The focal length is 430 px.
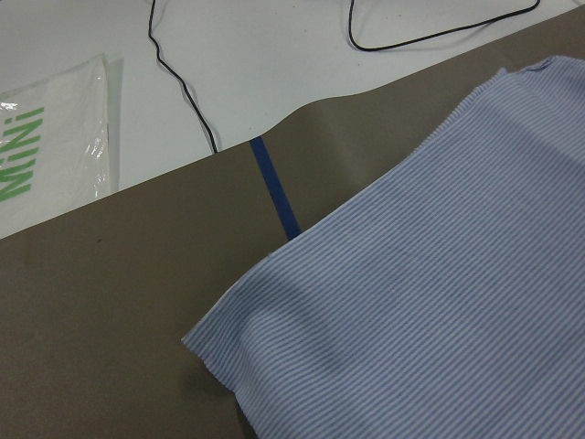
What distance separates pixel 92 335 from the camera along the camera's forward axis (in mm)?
273

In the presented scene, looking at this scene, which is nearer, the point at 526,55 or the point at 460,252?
the point at 460,252

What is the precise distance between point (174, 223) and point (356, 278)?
0.468 ft

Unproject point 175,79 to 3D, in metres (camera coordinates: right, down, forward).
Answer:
(-0.157, -0.190, 0.564)

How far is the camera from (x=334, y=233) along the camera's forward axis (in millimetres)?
246

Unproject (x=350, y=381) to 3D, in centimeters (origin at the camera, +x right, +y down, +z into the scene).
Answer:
(2.9, 8.2, 21.7)

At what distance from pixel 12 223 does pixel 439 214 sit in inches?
18.35

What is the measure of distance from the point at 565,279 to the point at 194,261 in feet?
0.73

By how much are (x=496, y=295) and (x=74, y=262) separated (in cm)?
27.9

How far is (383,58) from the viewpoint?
507 mm

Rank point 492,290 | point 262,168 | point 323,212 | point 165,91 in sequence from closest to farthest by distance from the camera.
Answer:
1. point 492,290
2. point 323,212
3. point 262,168
4. point 165,91

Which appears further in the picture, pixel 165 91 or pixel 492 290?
pixel 165 91

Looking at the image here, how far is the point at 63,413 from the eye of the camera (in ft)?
0.82

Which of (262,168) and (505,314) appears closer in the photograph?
(505,314)

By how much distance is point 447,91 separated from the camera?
1.052ft

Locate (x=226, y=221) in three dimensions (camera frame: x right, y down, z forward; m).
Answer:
(-0.047, 0.000, 0.299)

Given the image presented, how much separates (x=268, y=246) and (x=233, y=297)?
2.35 inches

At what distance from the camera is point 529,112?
0.29 meters

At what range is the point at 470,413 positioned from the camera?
0.20 meters

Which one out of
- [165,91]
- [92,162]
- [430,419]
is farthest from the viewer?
[165,91]

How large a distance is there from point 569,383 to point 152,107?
0.51 meters

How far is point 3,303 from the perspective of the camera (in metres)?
0.30

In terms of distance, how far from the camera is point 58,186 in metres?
0.50
